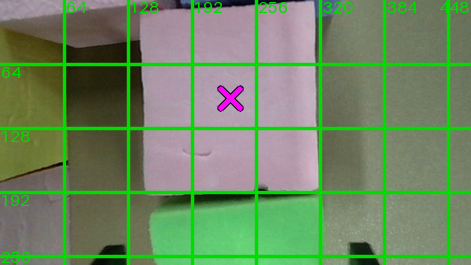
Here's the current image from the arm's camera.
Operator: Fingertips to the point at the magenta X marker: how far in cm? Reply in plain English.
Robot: The Euclidean distance from the gripper fingertips to the point at the magenta X marker is 6.5 cm.
